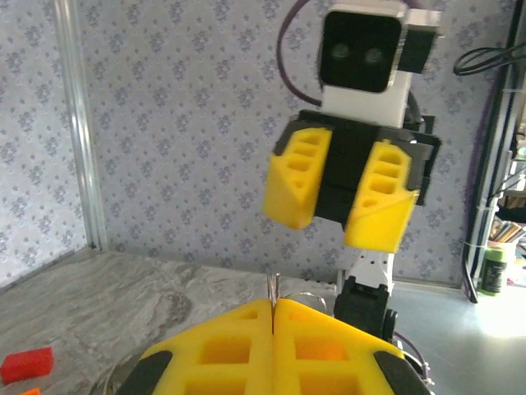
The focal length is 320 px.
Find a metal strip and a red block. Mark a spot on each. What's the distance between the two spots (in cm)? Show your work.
Metal strip: pixel (68, 32), depth ~ 81.9 cm
Red block: pixel (29, 364), depth ~ 48.6 cm
Offset across the image ~ 69.4 cm
Depth offset = 81.9 - 48.6 = 33.3 cm
Total distance = sqrt(offset across the image**2 + depth offset**2) = sqrt(69.4**2 + 33.3**2) = 77.0 cm
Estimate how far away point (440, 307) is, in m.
0.686
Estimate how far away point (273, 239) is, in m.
0.865
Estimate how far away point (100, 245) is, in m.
0.990
